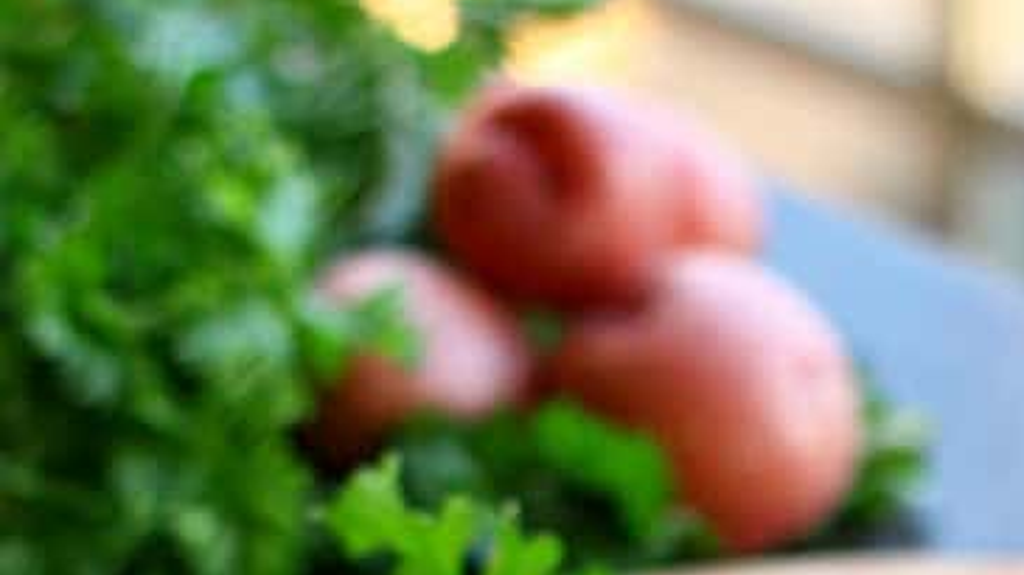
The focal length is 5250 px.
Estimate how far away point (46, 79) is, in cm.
81.0
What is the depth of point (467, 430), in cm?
80.7
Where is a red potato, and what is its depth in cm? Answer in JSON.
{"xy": [728, 394], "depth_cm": 80.9}
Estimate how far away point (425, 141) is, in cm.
86.1
